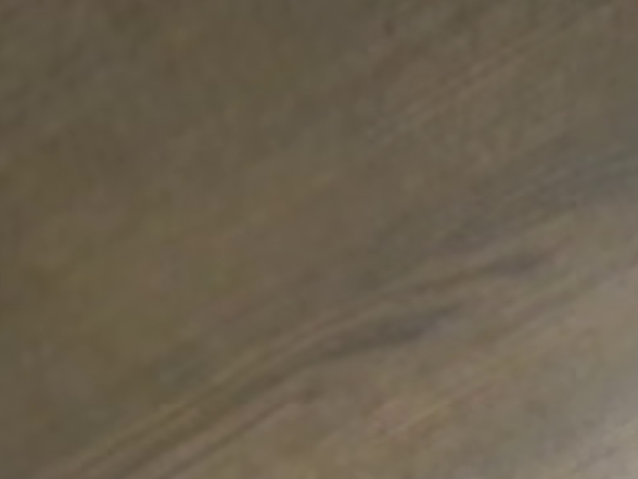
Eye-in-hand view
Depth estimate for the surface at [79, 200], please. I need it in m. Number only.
0.401
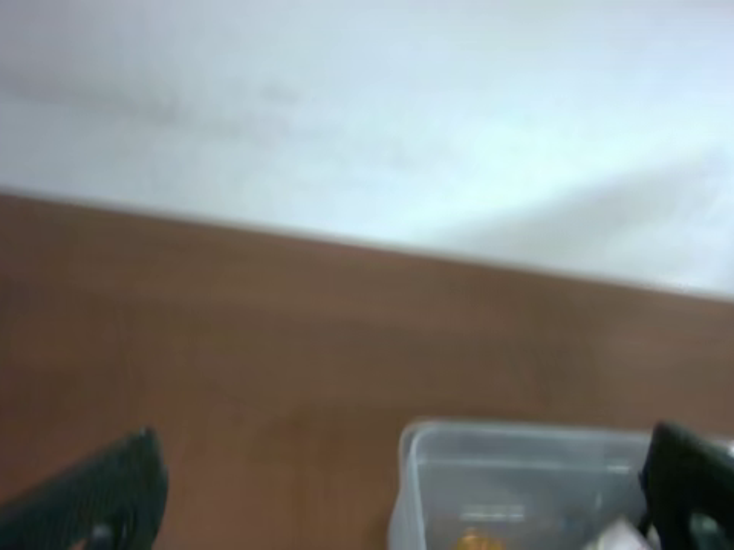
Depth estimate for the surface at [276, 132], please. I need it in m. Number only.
0.565
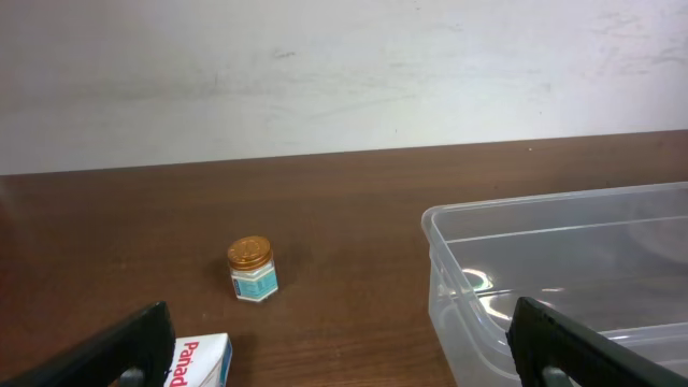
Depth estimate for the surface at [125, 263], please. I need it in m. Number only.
0.380
